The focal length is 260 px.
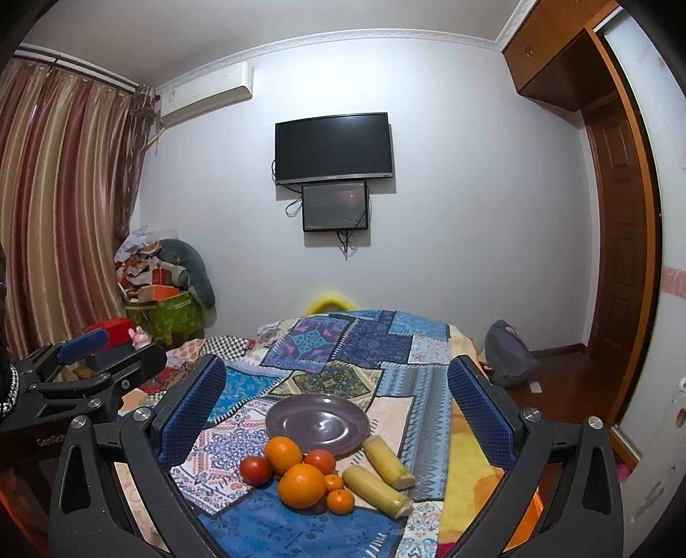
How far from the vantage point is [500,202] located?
1423mm

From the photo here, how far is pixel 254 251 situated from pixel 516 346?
1.82 m

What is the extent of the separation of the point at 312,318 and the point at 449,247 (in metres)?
1.06

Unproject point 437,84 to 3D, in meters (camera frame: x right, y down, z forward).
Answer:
(0.695, -1.366, 1.326)

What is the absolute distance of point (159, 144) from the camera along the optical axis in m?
1.68

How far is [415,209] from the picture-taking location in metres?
1.52

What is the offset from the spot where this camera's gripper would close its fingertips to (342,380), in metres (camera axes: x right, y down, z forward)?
(0.016, 0.194, 0.481)

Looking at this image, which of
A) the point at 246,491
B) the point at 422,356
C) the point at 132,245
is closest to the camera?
the point at 246,491

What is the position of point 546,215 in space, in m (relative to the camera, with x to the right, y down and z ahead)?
(1.484, -0.488, 1.373)

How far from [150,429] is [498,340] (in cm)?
179.7

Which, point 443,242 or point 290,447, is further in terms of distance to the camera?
point 443,242

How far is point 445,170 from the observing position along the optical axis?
56.94 inches

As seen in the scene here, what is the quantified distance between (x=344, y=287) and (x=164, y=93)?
2245 millimetres

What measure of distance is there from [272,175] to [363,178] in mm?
597

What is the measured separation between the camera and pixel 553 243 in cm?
139.9

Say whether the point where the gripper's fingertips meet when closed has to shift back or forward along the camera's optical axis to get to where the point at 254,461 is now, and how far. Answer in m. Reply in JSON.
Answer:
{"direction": "forward", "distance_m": 0.170}

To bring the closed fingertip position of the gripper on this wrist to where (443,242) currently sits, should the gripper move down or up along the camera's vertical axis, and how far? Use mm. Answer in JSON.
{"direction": "up", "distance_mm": 300}

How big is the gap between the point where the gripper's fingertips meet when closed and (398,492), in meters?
0.28

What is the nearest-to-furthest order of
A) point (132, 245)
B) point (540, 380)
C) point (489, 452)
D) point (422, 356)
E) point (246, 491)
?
point (489, 452) < point (246, 491) < point (422, 356) < point (540, 380) < point (132, 245)

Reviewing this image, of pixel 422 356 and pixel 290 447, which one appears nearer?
pixel 290 447

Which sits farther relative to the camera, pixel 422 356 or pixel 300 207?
pixel 300 207

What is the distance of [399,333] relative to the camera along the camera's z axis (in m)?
0.81

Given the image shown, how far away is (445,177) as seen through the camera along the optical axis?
1.45m

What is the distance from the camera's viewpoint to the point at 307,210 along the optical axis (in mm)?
1539

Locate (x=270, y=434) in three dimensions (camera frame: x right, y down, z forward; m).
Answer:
(-0.110, 0.254, 0.392)

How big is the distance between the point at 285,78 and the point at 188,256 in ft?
4.76

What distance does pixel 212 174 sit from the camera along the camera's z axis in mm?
1663
